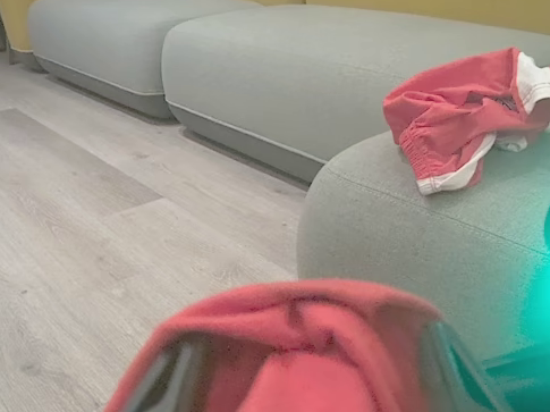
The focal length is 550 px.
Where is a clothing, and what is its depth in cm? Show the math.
Location: (474, 106)
Edge pixels: (458, 60), (502, 148)
Size in pixels = sqrt((502 - 458)**2 + (148 - 60)**2) = 98 px
True size ~ 11.0 cm
Depth = focal length * true size / size in pixels = 550 * 11.0 / 98 = 61.7 cm
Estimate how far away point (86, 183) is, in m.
1.590
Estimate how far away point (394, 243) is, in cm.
62.4
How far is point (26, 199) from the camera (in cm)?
150.1
